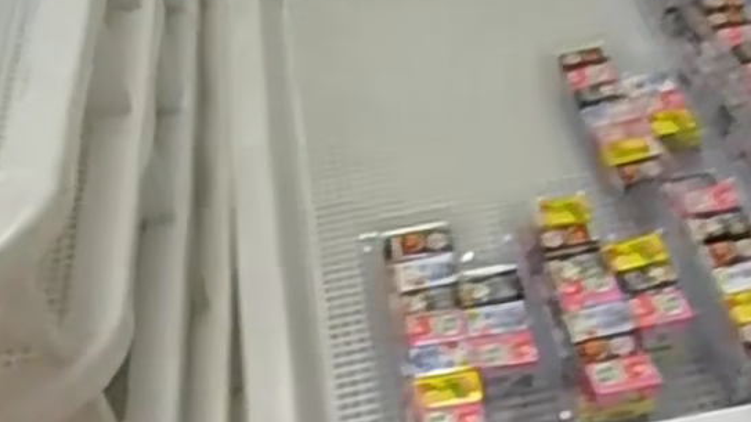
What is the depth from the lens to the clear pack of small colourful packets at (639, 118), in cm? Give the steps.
Opposite edges: (593, 46), (652, 182)
Real size across the view ≈ 8.0 cm
Size in pixels = √((652 − 593)² + (182 − 46)²) = 148 px
Focal length ≈ 1090 px
Depth = focal length × real size / size in pixels = 1090 × 8.0 / 148 = 58.9 cm
